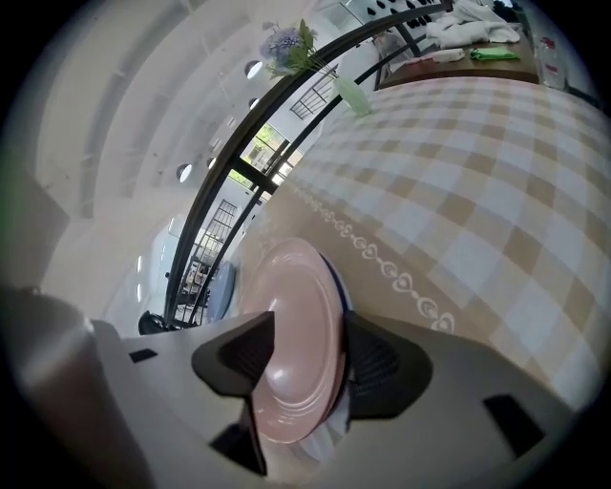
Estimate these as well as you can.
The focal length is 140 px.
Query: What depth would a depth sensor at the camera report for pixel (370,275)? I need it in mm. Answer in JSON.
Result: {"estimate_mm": 146}
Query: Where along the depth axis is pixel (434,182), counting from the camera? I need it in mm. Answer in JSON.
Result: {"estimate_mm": 126}
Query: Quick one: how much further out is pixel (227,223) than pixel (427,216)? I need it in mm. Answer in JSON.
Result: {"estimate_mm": 5516}
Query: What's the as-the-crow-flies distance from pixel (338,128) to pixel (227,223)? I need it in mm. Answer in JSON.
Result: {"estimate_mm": 6348}
